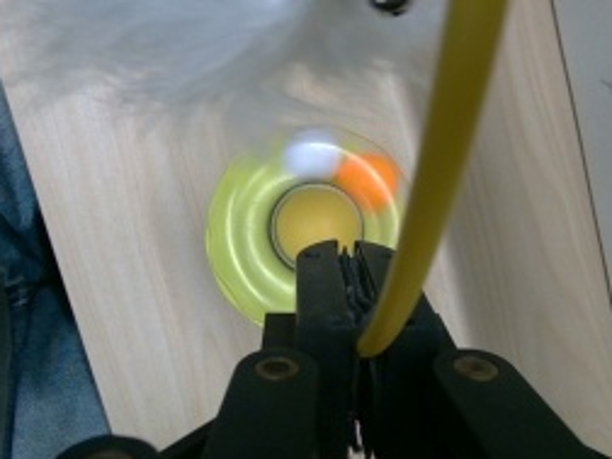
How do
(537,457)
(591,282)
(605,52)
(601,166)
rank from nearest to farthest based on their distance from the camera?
(537,457)
(605,52)
(601,166)
(591,282)

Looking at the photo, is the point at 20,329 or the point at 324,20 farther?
the point at 20,329

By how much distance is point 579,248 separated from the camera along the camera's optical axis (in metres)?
0.287

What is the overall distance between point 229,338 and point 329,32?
0.167 meters

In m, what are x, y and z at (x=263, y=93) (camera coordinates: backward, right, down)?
(-0.275, -0.022, -0.070)

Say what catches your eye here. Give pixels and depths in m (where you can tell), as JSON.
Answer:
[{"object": "orange ball", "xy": [365, 178]}, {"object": "white ball", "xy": [314, 159]}, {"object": "round yellow-green toy", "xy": [241, 239]}, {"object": "white feather tuft", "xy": [188, 20], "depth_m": 0.268}, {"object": "thin yellow stick", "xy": [448, 120]}]

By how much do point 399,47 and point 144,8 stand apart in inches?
5.15

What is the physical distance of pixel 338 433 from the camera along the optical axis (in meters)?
0.082

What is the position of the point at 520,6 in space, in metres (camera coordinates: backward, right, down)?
(-0.281, 0.112, -0.116)

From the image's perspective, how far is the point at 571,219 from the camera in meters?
0.286

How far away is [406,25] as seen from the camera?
276 mm

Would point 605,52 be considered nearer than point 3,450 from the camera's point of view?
Yes

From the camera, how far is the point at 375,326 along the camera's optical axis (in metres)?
0.080

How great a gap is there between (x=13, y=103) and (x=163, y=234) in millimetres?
101

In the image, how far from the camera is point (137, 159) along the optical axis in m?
0.273

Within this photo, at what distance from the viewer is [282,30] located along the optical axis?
27.1 cm

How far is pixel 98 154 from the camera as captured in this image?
271 mm

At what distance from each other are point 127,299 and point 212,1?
15.8cm
